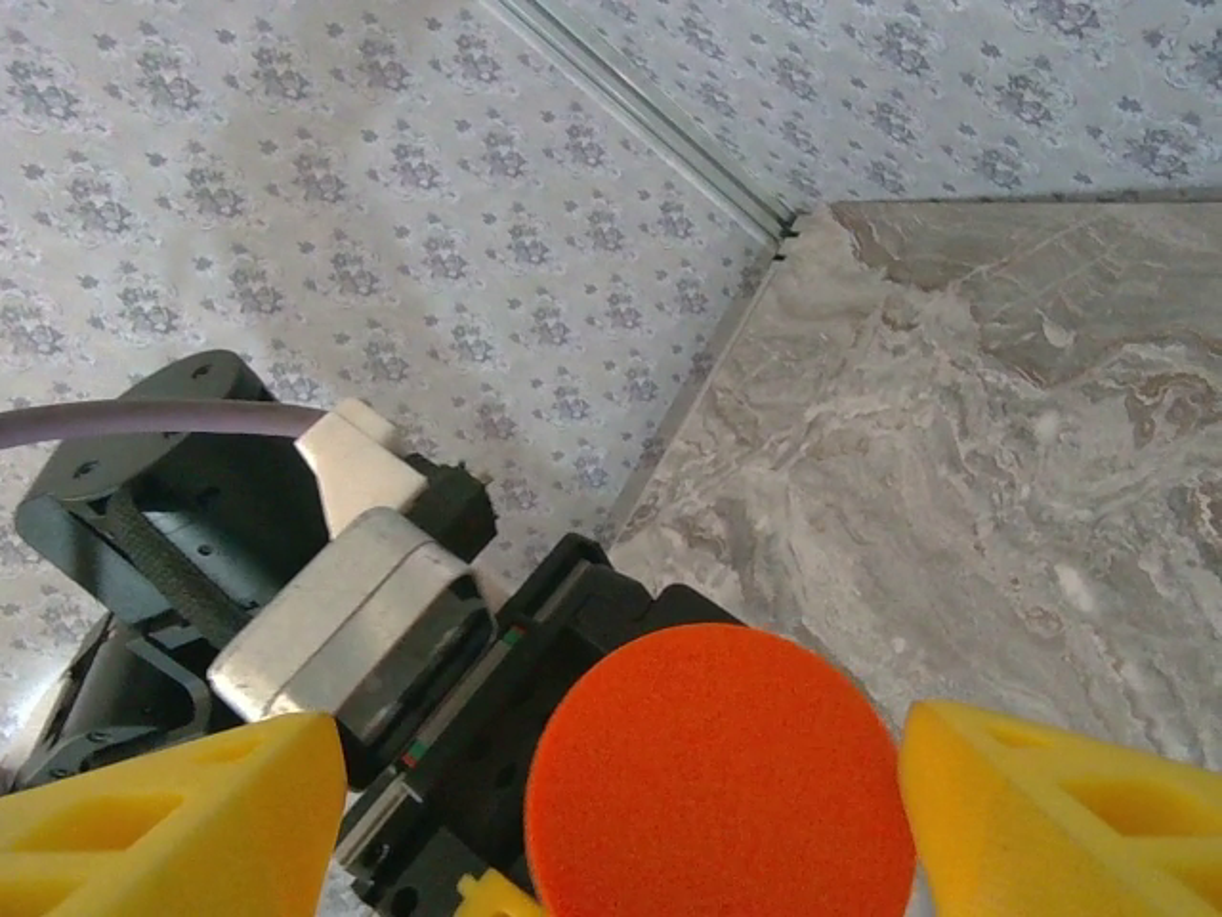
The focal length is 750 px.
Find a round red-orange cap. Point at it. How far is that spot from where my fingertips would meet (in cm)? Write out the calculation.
Where the fingertips would meet: at (622, 741), depth ~ 9.3 cm
Round red-orange cap: at (711, 778), depth ~ 9.6 cm
Ahead = object depth - fingertip depth = 9.6 - 9.3 = 0.3 cm
Right of the fingertips ~ 1.2 cm
Down from the fingertips ~ 0.6 cm
Straight-line distance = sqrt(ahead**2 + right**2 + down**2) = sqrt(0.3**2 + 1.2**2 + 0.6**2) = 1.4 cm
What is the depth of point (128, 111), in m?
0.597
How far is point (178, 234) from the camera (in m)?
0.632
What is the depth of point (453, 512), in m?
0.144
